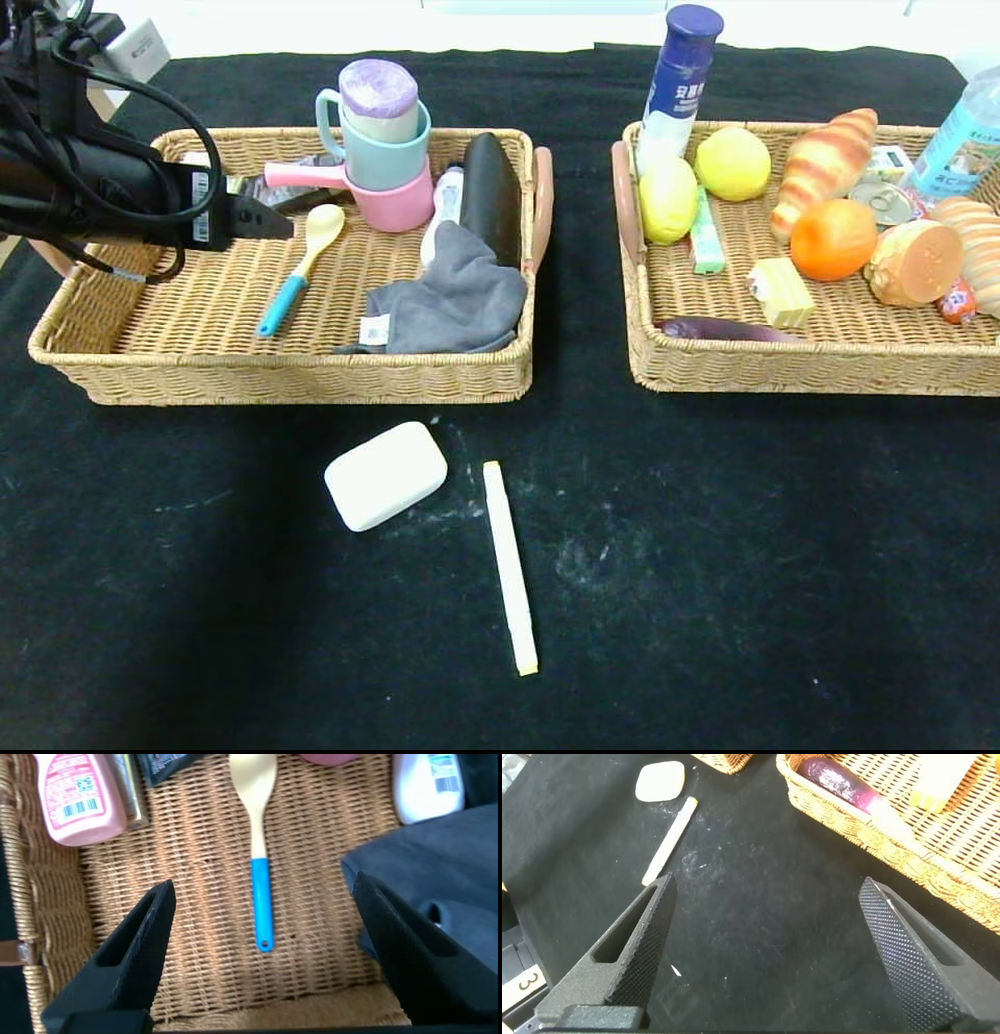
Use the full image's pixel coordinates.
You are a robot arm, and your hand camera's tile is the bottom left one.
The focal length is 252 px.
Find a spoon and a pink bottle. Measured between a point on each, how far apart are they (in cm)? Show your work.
Spoon: at (260, 871), depth ~ 21.2 cm
Pink bottle: at (78, 797), depth ~ 17.4 cm
Difference in the image plane ~ 13.8 cm
Depth difference = 21.2 - 17.4 = 3.8 cm
Distance = sqrt(difference in the image plane**2 + depth difference**2) = sqrt(13.8**2 + 3.8**2) = 14.3 cm
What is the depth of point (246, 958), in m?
0.222
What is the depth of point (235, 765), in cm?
21.9
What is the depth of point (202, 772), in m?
0.227
